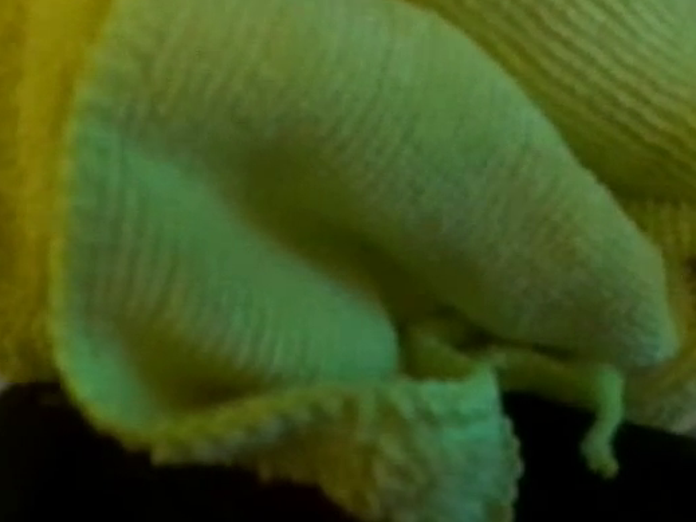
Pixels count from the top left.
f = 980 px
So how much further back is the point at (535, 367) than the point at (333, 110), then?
About 0.026m further away.
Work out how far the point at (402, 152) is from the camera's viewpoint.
0.106m from the camera.
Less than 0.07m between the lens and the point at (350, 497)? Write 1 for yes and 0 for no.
0
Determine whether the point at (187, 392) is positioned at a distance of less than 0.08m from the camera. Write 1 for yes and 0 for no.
0
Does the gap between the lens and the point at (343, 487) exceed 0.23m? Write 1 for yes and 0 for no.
0
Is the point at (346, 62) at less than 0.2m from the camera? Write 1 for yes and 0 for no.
1
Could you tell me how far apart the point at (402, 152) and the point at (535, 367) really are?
About 0.037m.
